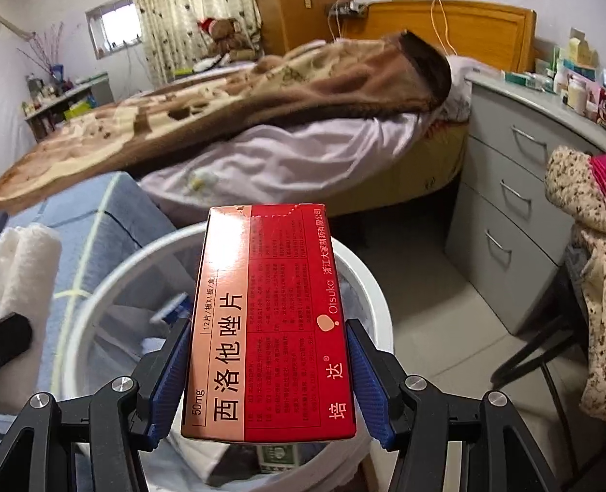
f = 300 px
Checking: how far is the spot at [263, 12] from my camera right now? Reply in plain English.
The camera sees the spot at [263, 12] at a depth of 180.3 centimetres.

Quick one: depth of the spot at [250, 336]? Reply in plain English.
The spot at [250, 336] is at a depth of 10.2 centimetres.

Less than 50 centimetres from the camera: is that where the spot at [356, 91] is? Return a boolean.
False

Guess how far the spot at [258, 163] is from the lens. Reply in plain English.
The spot at [258, 163] lies at roughly 56.1 centimetres from the camera.

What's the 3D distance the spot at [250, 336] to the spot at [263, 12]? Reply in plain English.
The distance of the spot at [250, 336] from the spot at [263, 12] is about 254.5 centimetres.

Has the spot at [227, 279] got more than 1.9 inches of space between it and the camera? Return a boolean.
True

